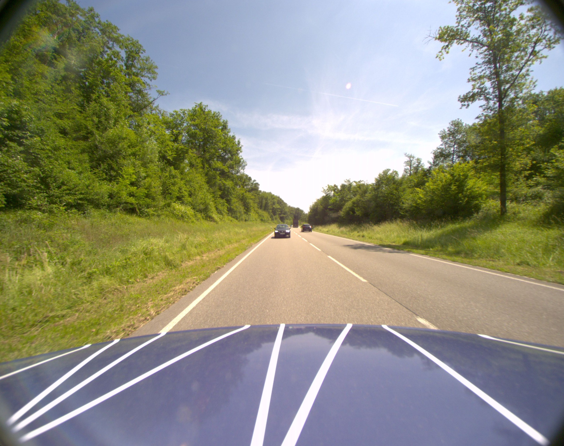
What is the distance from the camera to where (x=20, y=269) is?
17.0ft

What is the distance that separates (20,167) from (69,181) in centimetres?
139

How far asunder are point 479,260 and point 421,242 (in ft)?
19.1

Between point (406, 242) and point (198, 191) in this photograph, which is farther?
point (198, 191)

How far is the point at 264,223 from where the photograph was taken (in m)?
77.9

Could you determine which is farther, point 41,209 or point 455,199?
point 455,199

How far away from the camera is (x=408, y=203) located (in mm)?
20863

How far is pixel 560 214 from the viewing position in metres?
10.4

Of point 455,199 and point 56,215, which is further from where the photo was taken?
point 455,199

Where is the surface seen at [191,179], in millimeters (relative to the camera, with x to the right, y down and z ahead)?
(-11524, -5681, 24927)

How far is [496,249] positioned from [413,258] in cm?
434

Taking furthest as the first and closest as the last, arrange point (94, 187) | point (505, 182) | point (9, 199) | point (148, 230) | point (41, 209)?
point (505, 182) → point (148, 230) → point (94, 187) → point (41, 209) → point (9, 199)

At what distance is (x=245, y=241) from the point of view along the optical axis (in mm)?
19141

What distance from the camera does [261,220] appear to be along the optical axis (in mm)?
77555

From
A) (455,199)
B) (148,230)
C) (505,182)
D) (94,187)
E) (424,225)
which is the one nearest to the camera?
(94,187)

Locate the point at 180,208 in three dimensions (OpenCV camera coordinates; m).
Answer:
(-9.99, -1.65, 19.27)

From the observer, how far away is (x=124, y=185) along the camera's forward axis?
11813mm

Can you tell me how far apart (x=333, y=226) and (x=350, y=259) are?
31.0 meters

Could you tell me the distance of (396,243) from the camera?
14671 millimetres

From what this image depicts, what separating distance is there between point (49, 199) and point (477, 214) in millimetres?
25714

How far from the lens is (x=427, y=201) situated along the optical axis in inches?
717

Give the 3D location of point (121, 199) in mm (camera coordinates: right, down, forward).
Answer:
(-10214, -1631, 12523)

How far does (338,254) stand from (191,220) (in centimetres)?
1541
